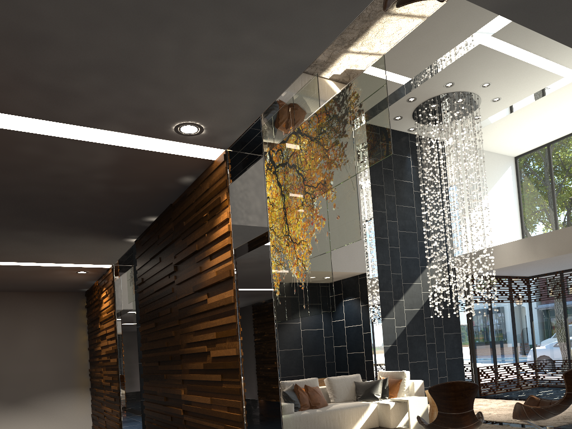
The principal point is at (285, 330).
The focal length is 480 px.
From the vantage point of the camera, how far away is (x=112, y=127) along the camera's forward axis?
3.04 metres

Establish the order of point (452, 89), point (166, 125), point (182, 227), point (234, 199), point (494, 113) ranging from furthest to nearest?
point (494, 113)
point (452, 89)
point (182, 227)
point (234, 199)
point (166, 125)

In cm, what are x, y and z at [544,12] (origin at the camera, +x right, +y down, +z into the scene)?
(120, -148, 224)

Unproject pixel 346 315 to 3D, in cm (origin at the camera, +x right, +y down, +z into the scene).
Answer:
(129, -31, 1031)

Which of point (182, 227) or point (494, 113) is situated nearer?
point (182, 227)

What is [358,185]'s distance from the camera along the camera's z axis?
32.0ft

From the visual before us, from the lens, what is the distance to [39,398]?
9.08m

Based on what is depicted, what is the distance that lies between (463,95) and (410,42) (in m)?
2.24

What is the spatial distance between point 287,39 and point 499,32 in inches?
265

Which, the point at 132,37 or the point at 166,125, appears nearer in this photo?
the point at 132,37

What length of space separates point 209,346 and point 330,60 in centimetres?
222

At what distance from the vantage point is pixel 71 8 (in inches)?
79.2

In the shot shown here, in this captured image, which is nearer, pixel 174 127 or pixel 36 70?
pixel 36 70

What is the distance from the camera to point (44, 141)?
317 centimetres

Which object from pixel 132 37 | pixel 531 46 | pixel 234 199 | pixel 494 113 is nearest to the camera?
pixel 132 37

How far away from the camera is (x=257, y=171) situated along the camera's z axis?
3.60m

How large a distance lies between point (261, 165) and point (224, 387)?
1.69 metres

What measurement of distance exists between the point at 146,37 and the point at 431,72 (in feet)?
24.6

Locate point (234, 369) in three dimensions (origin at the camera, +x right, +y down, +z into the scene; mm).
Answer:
(-374, 284, 3486)

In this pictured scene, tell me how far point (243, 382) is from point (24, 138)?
2142 mm

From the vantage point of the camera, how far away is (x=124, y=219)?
5002mm

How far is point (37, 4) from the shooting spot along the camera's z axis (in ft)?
6.48

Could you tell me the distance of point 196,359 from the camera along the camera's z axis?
13.7 feet
